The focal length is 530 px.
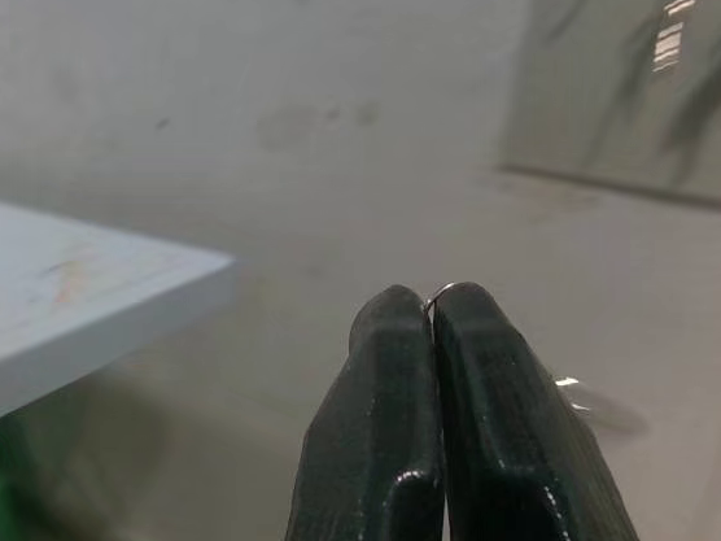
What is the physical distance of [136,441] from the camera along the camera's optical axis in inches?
34.51

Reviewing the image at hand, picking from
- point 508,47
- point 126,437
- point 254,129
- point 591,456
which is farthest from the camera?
point 126,437

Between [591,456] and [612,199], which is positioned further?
[612,199]

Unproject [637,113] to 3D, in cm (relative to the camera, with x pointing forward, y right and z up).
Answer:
(43.1, 23.1, 13.0)

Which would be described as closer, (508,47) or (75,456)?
(508,47)

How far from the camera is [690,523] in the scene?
52.9 cm

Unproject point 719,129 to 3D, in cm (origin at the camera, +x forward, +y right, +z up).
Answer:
(40.8, 28.5, 11.2)

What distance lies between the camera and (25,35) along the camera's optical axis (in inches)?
34.05

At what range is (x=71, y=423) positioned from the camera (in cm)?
92.7

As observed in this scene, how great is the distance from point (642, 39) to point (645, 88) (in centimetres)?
3.8

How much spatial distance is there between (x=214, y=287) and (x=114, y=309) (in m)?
0.116

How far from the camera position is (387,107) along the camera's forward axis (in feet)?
1.740

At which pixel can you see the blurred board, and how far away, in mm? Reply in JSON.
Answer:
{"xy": [654, 88], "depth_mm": 419}

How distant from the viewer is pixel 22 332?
370 mm

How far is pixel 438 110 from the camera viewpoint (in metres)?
0.508

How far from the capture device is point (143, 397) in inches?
33.29

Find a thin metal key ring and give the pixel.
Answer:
[441,291]

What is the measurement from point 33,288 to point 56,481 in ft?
2.452

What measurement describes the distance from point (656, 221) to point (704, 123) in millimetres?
86
